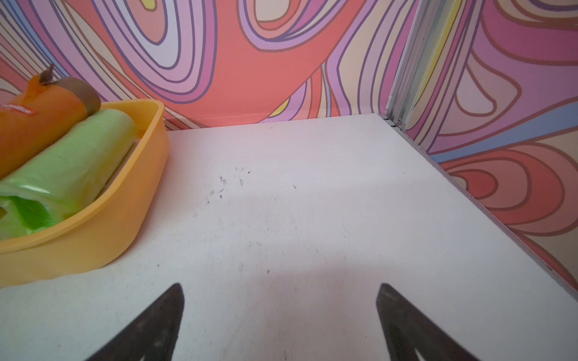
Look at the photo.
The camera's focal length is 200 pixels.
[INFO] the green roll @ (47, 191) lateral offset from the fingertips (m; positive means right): -0.173
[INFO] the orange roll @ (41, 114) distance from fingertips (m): 0.259
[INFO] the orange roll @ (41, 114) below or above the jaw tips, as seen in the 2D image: above
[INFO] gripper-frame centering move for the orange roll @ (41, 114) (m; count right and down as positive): [-0.219, -0.055]
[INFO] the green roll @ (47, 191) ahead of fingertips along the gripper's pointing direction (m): 0.067
